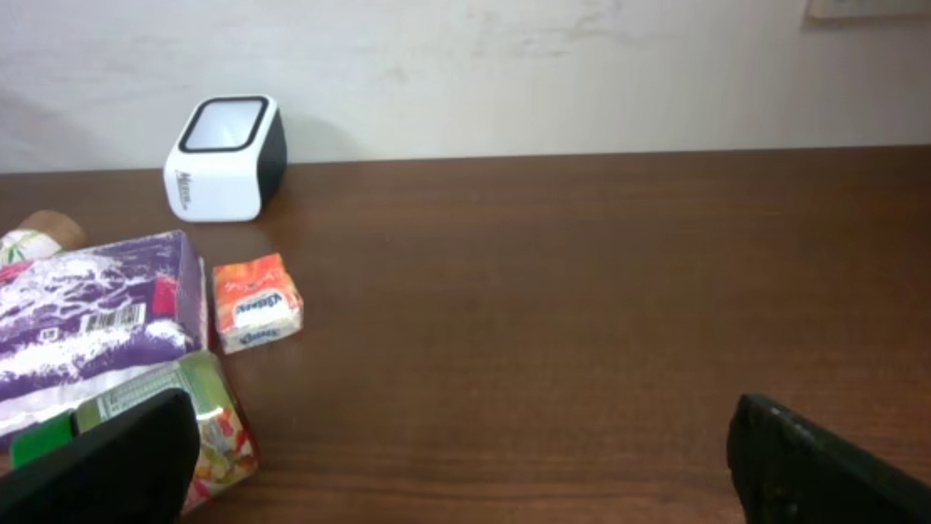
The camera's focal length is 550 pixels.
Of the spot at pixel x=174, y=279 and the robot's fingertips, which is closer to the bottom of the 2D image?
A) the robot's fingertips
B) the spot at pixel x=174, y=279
A
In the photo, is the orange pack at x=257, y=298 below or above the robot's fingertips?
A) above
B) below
A
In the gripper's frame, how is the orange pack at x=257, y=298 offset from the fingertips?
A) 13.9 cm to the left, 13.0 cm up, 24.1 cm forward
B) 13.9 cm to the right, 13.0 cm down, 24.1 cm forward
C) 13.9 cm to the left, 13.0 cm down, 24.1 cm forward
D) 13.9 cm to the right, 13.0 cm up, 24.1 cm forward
C
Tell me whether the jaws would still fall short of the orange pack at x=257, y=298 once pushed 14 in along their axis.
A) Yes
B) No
B
